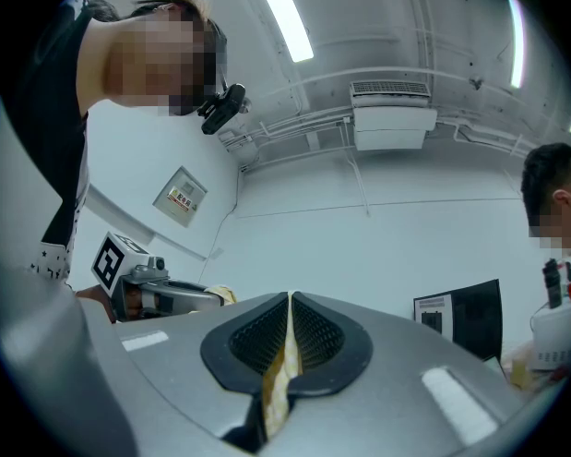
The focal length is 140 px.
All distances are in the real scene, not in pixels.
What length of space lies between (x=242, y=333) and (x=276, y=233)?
1.461 meters

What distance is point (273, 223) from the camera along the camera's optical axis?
160.0 cm

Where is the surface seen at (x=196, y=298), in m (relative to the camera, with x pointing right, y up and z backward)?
(-0.108, -0.086, -0.145)

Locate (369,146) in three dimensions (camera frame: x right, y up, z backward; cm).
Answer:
(98.6, 97.0, -134.7)

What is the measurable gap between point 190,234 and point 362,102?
91.43 inches

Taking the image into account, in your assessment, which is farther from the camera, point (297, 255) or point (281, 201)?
point (281, 201)

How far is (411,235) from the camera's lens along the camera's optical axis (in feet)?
3.167

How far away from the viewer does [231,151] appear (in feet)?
6.453

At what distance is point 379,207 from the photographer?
1211 mm

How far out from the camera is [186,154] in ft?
4.371

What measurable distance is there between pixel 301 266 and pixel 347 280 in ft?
1.365

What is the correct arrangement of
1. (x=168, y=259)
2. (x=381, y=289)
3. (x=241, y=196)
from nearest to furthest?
(x=381, y=289)
(x=168, y=259)
(x=241, y=196)

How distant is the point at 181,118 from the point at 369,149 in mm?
2295

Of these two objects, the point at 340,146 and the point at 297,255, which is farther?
the point at 340,146

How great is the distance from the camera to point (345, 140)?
1.617 m

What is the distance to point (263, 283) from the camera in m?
1.282

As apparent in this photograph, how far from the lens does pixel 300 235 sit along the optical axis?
1.394 m

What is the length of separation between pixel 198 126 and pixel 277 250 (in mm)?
1879

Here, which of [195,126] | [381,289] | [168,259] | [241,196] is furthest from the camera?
[241,196]

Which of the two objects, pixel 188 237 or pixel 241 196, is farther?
pixel 241 196

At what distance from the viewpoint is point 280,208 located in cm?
167.6

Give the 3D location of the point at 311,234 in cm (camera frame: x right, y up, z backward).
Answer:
(25.4, -5.5, -135.8)

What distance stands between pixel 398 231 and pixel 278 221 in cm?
122.4
